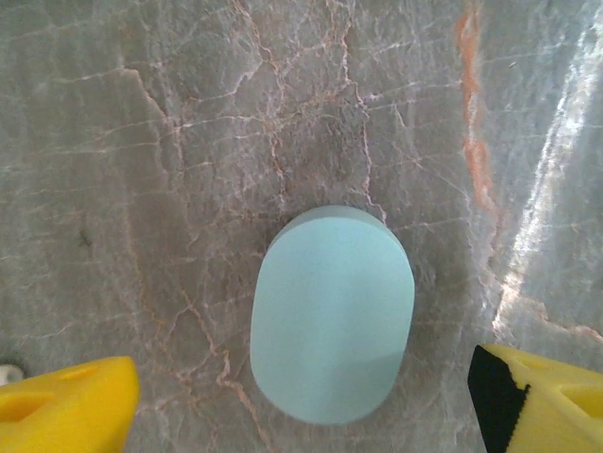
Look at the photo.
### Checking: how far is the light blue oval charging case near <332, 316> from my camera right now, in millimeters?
93

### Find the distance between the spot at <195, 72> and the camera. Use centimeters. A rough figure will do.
11

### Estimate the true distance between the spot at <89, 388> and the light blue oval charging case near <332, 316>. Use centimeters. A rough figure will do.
5

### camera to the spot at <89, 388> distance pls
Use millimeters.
73

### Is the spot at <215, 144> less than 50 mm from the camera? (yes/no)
no

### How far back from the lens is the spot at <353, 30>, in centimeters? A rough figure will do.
10

